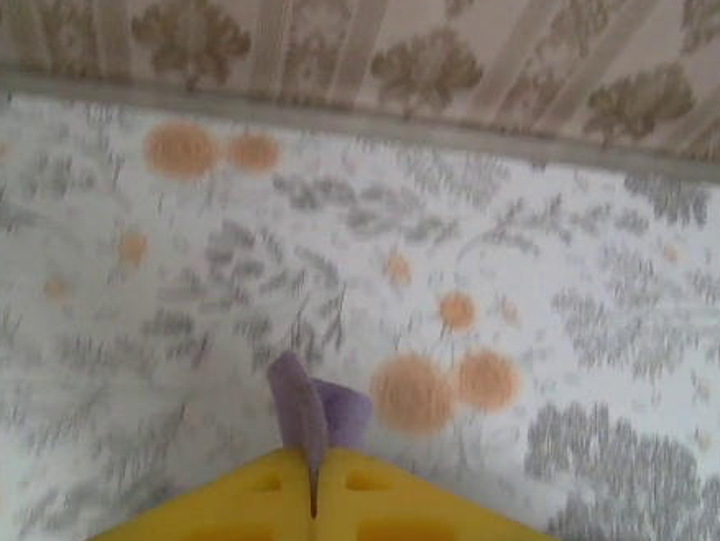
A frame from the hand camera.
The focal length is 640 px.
Q: Say the depth of the surface at 209,510. Measure in centimetres. Round it. Just the number.
A: 7
Q: The surface at 674,479 from the surface at 209,510, distance? Measure in centimetres. Round it. Just the number.
A: 32
Q: How much distance separates the camera from the surface at 60,383? Measure in centimetres. Round it. Just the number.
A: 28
Q: i need the depth for the surface at 267,258
Measure in centimetres. Round it. Just the number.
A: 33
Q: I want to know how far the surface at 17,120 is from the surface at 60,383. Measure in centimetres. Round it. Just the number.
A: 15
